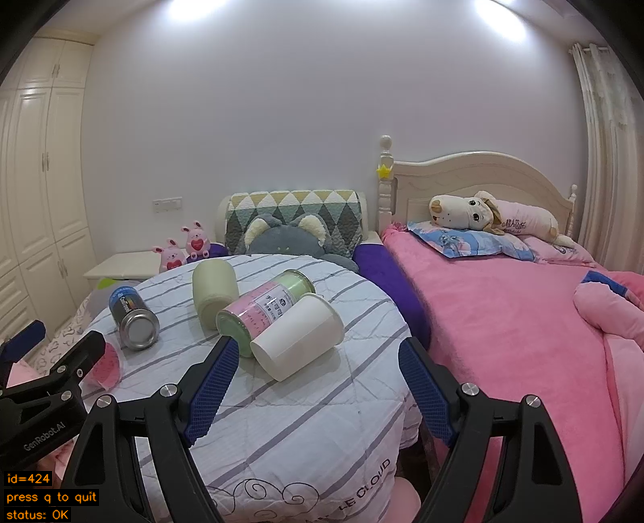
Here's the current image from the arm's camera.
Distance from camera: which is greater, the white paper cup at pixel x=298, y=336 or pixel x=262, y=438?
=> The white paper cup at pixel x=298, y=336 sits farther back.
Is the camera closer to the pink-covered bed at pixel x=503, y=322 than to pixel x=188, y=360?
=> no
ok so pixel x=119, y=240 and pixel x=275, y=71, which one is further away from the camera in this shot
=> pixel x=119, y=240
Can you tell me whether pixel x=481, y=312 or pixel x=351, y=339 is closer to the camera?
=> Going with pixel x=351, y=339.
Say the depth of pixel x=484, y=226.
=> It's about 1.006 m away.
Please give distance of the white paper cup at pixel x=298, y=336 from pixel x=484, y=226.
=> They're about 1.176 m apart.
